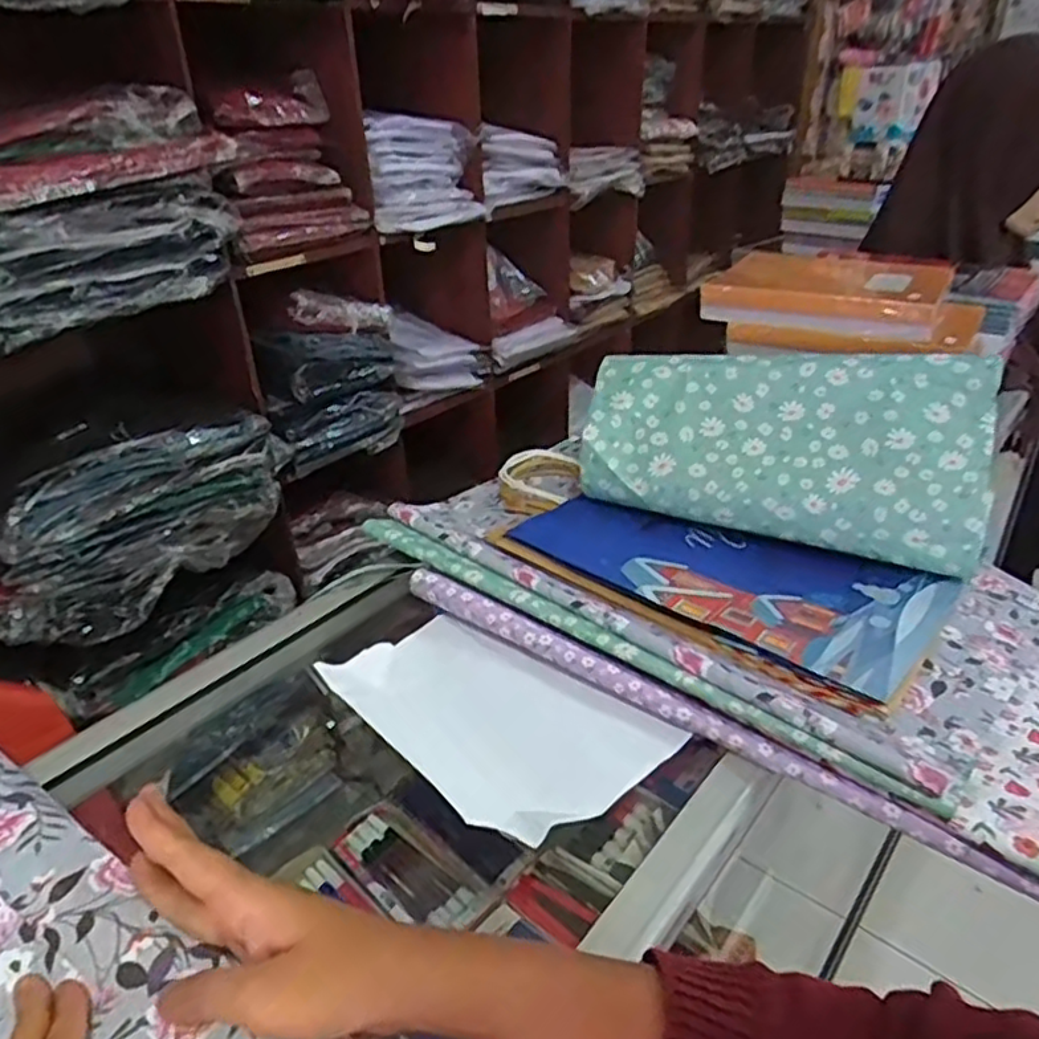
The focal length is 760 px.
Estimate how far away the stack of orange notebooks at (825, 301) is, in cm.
76.3
